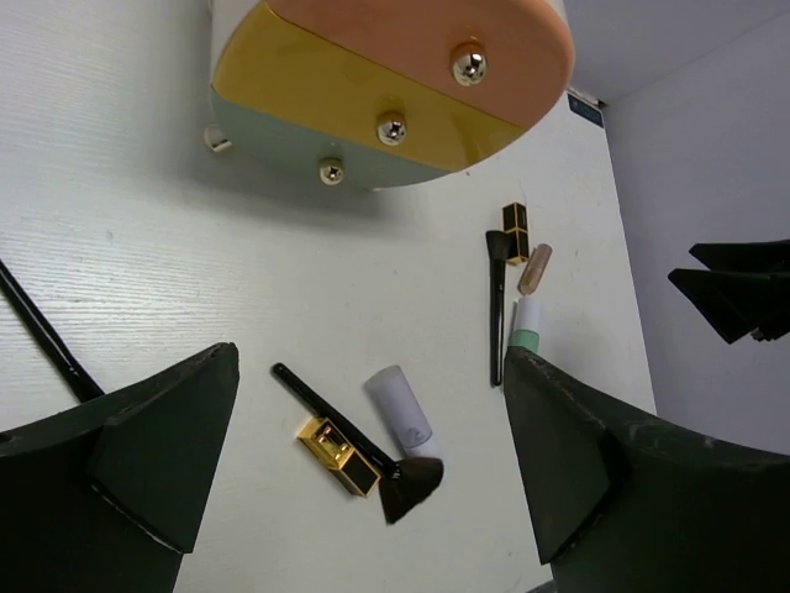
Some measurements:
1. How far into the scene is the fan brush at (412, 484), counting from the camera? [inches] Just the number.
17.1
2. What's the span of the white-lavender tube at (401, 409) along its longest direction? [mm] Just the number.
85
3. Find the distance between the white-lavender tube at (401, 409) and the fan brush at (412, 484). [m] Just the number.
0.069
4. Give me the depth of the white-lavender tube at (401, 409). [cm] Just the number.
43.3
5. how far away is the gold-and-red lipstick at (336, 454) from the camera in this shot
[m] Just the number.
0.391
